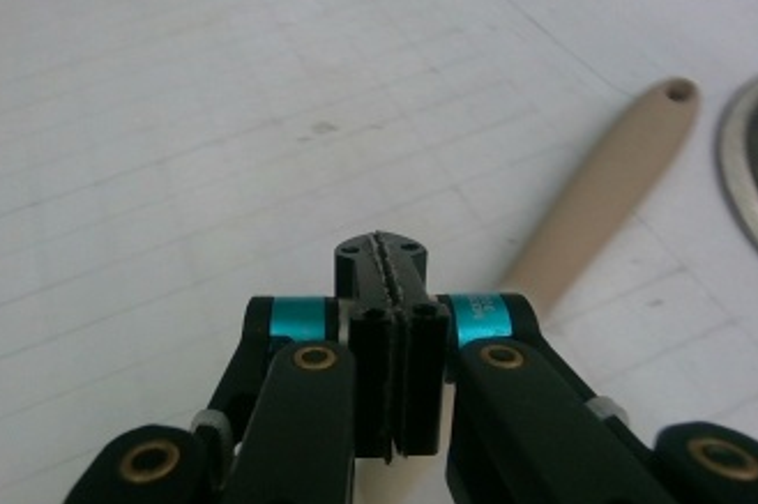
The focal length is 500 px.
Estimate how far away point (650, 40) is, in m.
0.212
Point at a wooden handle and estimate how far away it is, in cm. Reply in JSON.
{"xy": [634, 150], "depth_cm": 17.6}
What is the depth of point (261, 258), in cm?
16.7
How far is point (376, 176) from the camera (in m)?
0.182
